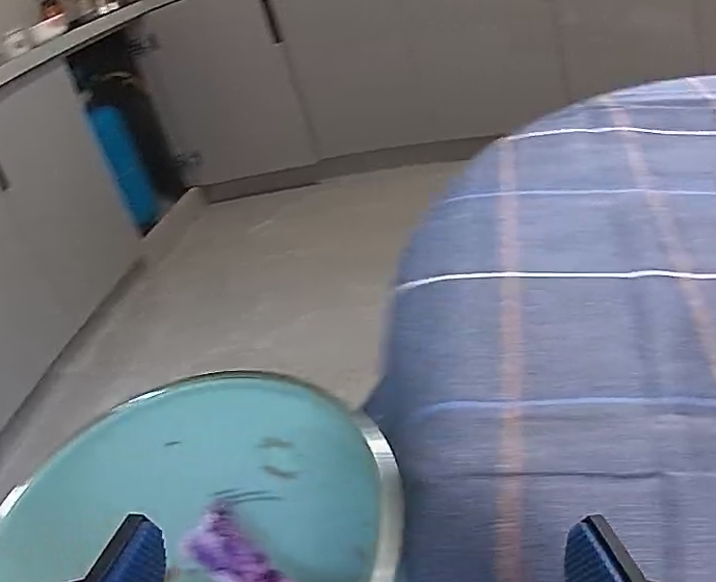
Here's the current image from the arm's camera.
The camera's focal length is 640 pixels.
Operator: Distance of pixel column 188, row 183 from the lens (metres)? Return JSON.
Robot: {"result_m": 2.25}
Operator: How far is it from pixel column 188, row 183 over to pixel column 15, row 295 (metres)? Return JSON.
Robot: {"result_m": 0.98}
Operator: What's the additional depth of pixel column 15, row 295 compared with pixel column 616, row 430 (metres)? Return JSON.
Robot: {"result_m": 1.16}
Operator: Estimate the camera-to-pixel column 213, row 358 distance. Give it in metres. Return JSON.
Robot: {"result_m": 1.46}
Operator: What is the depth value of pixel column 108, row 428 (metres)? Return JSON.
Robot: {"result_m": 0.33}
